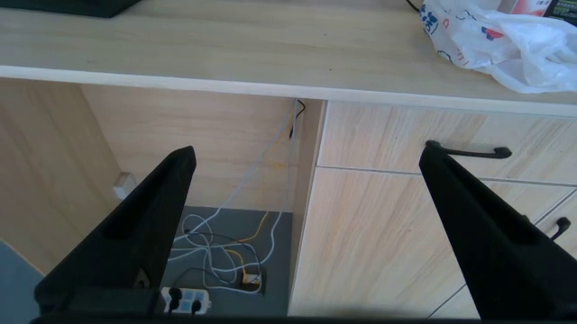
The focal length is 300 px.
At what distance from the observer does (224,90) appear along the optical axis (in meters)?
0.37

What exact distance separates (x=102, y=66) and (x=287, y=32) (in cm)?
28.5

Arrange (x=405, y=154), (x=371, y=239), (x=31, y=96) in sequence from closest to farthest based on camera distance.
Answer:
(x=405, y=154) → (x=371, y=239) → (x=31, y=96)

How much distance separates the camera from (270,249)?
121.6 centimetres

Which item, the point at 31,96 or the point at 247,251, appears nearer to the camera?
the point at 31,96

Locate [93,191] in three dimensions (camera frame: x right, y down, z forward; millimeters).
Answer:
(-690, 80, 1019)

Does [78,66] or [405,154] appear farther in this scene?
[405,154]

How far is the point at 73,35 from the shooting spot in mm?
437

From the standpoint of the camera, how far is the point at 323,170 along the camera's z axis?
1.593 ft

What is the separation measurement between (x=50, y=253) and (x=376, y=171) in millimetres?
999

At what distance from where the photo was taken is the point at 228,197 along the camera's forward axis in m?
1.28

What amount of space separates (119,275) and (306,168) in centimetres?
51.4

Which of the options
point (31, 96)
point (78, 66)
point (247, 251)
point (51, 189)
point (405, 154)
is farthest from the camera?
point (247, 251)

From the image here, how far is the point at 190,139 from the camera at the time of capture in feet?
3.40

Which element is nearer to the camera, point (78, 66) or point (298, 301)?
point (78, 66)

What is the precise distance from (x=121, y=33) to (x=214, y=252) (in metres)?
0.93

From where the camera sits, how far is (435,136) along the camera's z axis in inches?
17.02

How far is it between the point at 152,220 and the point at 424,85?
1.318 ft

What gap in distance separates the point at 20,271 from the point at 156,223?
3.580 feet

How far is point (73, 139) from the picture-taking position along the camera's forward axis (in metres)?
0.88

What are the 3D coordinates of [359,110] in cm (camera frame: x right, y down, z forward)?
(9.1, -7.8, 39.9)

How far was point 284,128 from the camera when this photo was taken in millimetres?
997

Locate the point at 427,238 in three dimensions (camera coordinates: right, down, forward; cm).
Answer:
(29.2, 15.0, 63.9)
